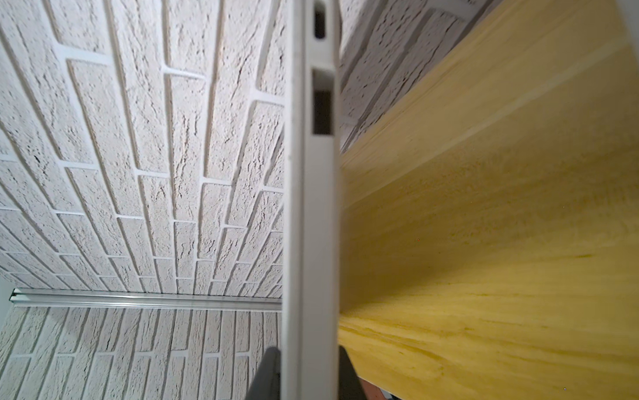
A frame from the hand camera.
For this image, determine the depth of the spot at pixel (37, 356). Use mm. A rough figure will do.
Answer: 771
Quick check: how far is the spot at pixel (52, 140) from the spot at pixel (255, 116)? Use mm. A rough figure will do.
Answer: 262
Please report the distance between the lens and the spot at pixel (246, 366). Use mm. A rough figure will do.
Answer: 916
What's the distance from my viewpoint to the spot at pixel (16, 105)? Use mm. A rough figure will do.
Answer: 316
Work out whether the spot at pixel (361, 36) or the spot at pixel (52, 140) is the more distant one.
Answer: spot at pixel (52, 140)
Find the distance between the spot at pixel (255, 116) and the camera. Use mm. A rough figure will do.
Answer: 362
What's the depth of the spot at pixel (128, 45) in this frame? Use mm. A rough figure will do.
Answer: 276
